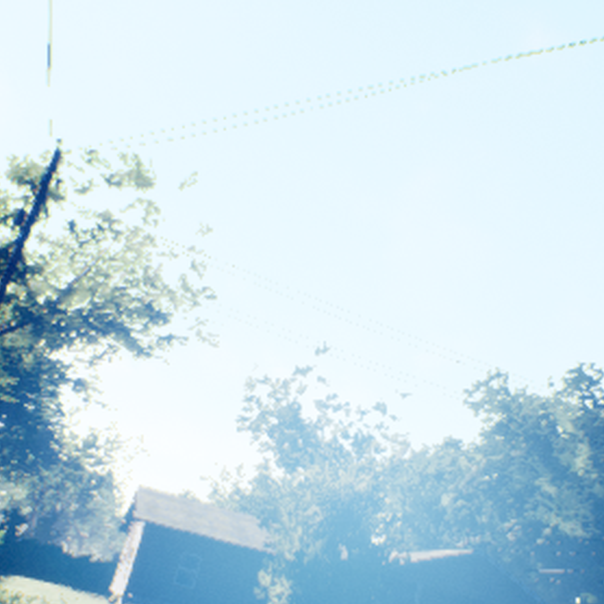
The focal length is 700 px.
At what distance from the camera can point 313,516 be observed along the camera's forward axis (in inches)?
661

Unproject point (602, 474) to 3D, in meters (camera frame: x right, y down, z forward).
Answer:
(33.26, 19.47, 72.59)

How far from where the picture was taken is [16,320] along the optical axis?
2539cm

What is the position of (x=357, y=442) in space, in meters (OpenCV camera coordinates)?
(5.06, 13.00, 60.59)

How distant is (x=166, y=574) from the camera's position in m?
32.3

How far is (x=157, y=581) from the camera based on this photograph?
3208 cm

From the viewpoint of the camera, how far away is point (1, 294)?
681 inches

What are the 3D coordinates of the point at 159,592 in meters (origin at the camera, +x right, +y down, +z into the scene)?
(-6.77, 14.10, 31.90)

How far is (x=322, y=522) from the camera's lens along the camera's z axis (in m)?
16.5

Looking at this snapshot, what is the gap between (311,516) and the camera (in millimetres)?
16757

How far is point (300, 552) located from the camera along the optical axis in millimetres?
16251

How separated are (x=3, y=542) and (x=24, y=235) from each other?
117ft

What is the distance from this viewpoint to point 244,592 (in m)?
33.0
